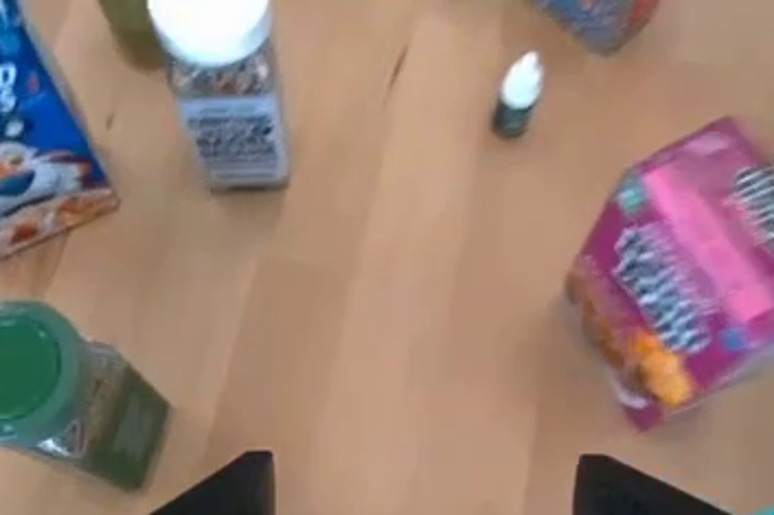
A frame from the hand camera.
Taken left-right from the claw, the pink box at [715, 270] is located 94 millimeters right.
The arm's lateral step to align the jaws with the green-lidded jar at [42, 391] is 106 millimeters left.
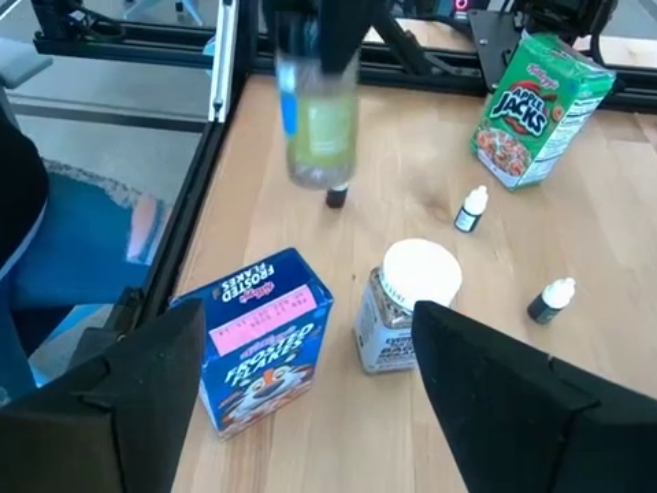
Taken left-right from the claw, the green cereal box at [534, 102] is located 225 millimeters right.
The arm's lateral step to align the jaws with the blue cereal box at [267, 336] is 12 millimeters left.
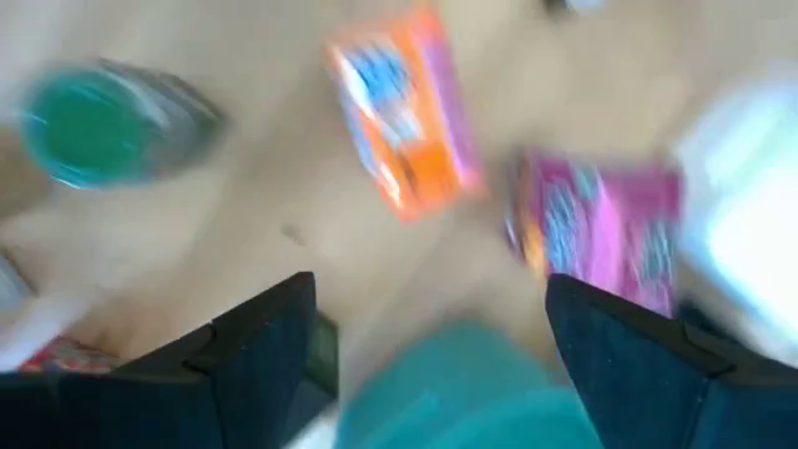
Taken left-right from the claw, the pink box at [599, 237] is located 77 millimeters right.
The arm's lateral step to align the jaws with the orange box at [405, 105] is 7 millimeters left.
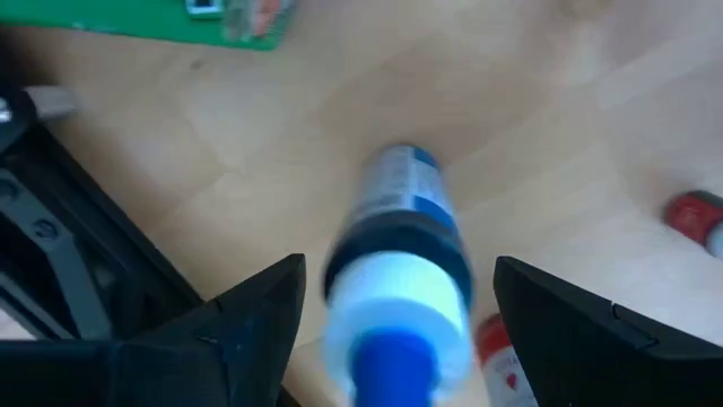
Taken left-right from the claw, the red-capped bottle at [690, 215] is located 111 millimeters right.
